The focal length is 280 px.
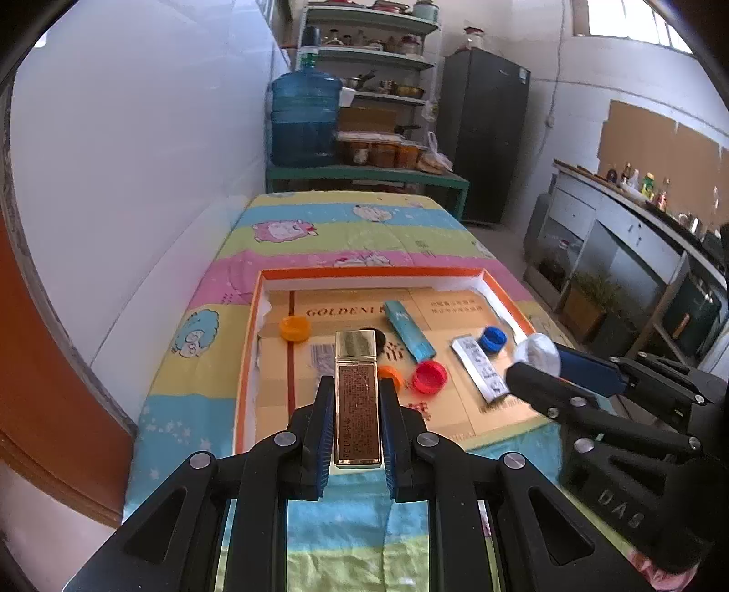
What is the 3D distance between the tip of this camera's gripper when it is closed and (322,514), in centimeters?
10.9

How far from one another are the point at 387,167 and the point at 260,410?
108.2 centimetres

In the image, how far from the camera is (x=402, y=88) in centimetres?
157.0

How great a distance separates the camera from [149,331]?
0.221m

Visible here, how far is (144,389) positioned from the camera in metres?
0.200

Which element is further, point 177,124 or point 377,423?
point 177,124

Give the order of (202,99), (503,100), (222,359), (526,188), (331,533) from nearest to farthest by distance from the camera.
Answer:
1. (331,533)
2. (222,359)
3. (202,99)
4. (503,100)
5. (526,188)

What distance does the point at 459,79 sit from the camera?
4.734 ft

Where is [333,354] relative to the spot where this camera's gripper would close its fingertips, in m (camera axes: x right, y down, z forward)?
(-0.024, 0.006, 0.132)

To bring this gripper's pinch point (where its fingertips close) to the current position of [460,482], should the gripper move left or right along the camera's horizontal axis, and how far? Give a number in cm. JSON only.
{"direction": "right", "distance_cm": 2.6}

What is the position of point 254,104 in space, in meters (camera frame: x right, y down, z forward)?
(-0.295, -0.583, 0.591)

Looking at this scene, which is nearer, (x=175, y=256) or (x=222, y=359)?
(x=222, y=359)

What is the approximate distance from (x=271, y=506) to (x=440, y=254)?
0.467 meters

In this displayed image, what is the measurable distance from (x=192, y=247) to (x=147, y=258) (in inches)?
4.79

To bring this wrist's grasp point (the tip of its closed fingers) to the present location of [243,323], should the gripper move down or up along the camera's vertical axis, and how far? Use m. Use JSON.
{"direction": "up", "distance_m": 0.022}

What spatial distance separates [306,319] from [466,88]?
83.28 inches

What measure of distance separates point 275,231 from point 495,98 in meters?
2.081

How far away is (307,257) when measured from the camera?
0.416m

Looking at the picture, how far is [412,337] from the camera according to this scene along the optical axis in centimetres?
27.4

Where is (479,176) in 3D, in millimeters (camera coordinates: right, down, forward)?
(942, -1066, 1888)

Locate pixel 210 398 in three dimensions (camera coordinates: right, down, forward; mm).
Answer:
(-130, 76, 213)

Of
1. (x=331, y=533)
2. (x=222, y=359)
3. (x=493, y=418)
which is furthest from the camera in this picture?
(x=222, y=359)

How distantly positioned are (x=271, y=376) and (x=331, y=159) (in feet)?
3.216

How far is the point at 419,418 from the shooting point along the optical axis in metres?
0.092

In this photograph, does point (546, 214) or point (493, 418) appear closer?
point (493, 418)

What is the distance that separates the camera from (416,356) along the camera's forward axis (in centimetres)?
26.4

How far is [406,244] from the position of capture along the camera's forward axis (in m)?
0.483
